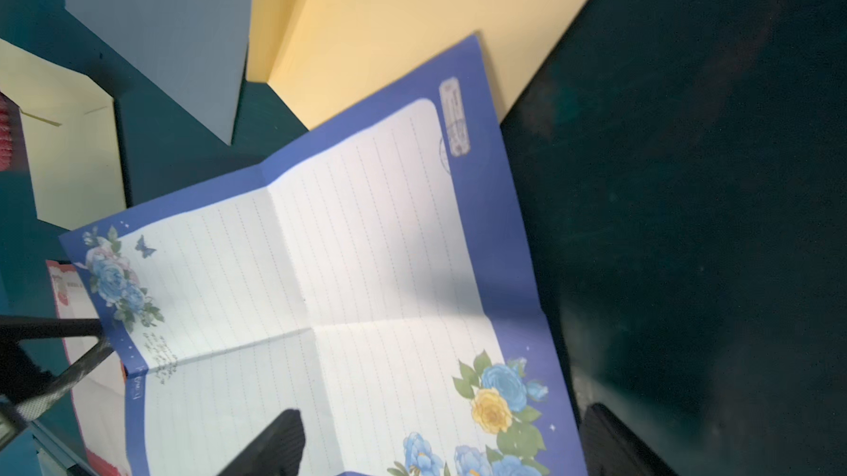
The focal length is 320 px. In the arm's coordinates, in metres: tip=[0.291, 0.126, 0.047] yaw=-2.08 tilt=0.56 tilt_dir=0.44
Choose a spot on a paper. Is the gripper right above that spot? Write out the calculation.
Paper: at (325, 283)
Going straight down, the gripper lands at: (478, 367)
Gap right in the image ~ -0.082 m
Gap up in the image ~ 0.023 m
Image right, in the arm's axes = (cos(yaw), sin(yaw)) = (cos(-2.08), sin(-2.08)) = (-0.487, -0.873)
Image up, in the arm's axes = (-sin(yaw), cos(yaw)) = (0.873, -0.487)
Move = gap right * image right + gap up * image up = -0.082 * (-0.487, -0.873) + 0.023 * (0.873, -0.487) = (0.060, 0.060) m
Goal = tip + move = (0.291, 0.126) + (0.060, 0.060) = (0.351, 0.186) m
Length of the move = sqrt(0.060**2 + 0.060**2) = 0.085 m
Lined up (within 0.02 m)? 0.085 >= 0.02, so no
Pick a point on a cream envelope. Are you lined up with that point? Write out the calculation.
Cream envelope: at (64, 104)
Going straight down, the gripper lands at: (478, 367)
Gap right in the image ~ -0.375 m
Gap up in the image ~ 0.135 m
Image right, in the arm's axes = (cos(yaw), sin(yaw)) = (cos(-2.08), sin(-2.08)) = (-0.487, -0.873)
Image up, in the arm's axes = (-sin(yaw), cos(yaw)) = (0.873, -0.487)
Move = gap right * image right + gap up * image up = -0.375 * (-0.487, -0.873) + 0.135 * (0.873, -0.487) = (0.300, 0.262) m
Goal = tip + move = (0.291, 0.126) + (0.300, 0.262) = (0.591, 0.388) m
Length of the move = sqrt(0.300**2 + 0.262**2) = 0.398 m
Lined up (within 0.02 m)? 0.398 >= 0.02, so no
